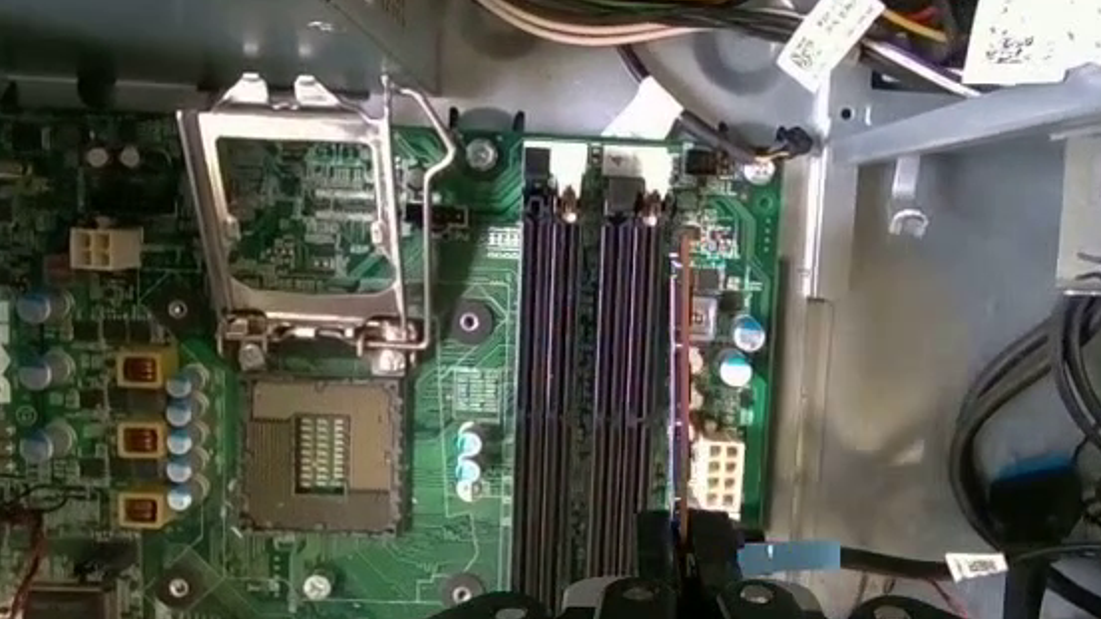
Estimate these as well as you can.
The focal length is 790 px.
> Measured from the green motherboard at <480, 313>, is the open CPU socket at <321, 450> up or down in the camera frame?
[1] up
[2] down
2
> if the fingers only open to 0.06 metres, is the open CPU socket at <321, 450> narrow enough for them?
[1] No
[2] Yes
2
